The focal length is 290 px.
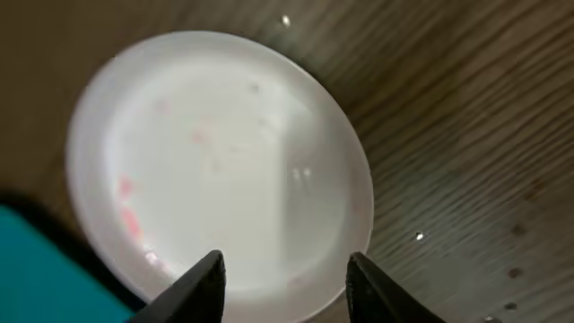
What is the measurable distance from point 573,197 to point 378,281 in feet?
0.529

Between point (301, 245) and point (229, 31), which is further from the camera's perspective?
point (301, 245)

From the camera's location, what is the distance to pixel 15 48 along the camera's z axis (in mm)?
184

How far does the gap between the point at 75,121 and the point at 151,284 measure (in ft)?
0.408

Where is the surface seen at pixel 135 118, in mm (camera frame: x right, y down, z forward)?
(-90, -25, 175)

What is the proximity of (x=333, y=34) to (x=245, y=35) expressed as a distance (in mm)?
48

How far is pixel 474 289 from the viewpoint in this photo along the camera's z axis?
185mm

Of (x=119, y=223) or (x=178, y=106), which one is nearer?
(x=178, y=106)

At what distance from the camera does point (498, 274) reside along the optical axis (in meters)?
0.179

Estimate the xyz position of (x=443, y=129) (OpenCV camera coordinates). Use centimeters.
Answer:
(8.7, -1.7, 15.8)

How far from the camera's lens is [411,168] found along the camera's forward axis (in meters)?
0.167

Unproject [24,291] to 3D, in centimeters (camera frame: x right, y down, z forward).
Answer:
(-22.4, 11.3, 24.9)

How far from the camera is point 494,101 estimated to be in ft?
0.492

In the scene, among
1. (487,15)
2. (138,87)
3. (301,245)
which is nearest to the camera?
(487,15)

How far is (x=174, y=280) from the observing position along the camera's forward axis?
21.1cm

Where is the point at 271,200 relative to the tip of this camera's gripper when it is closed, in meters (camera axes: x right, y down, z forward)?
(-0.008, -0.010, 0.089)

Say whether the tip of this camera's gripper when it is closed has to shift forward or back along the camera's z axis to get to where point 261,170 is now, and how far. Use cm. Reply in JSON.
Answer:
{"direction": "forward", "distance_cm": 8.4}

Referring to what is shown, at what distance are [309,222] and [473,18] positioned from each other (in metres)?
0.140

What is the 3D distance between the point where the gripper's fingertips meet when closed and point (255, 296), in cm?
13.1

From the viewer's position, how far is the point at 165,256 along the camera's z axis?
209mm

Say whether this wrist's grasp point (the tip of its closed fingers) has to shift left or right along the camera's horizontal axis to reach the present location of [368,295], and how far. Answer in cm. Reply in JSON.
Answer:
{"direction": "right", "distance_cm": 2.1}

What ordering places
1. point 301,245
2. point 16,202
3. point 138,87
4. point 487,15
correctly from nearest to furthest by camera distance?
point 487,15 < point 138,87 < point 301,245 < point 16,202

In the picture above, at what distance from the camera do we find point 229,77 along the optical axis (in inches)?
6.29

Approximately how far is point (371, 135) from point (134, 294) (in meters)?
0.217

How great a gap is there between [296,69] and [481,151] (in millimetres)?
111

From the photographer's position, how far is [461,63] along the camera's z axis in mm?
147

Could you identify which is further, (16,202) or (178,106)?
(16,202)
